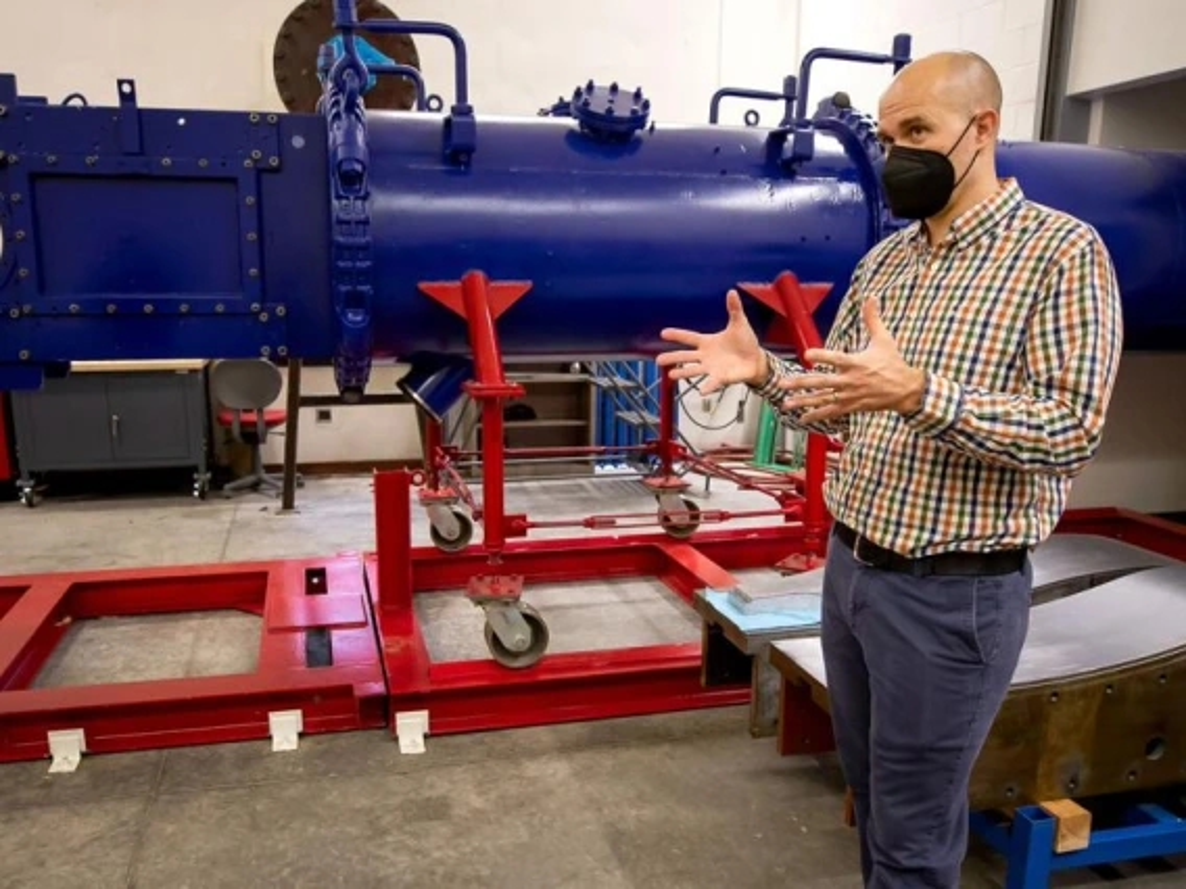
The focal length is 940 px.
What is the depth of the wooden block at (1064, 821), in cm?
204.5
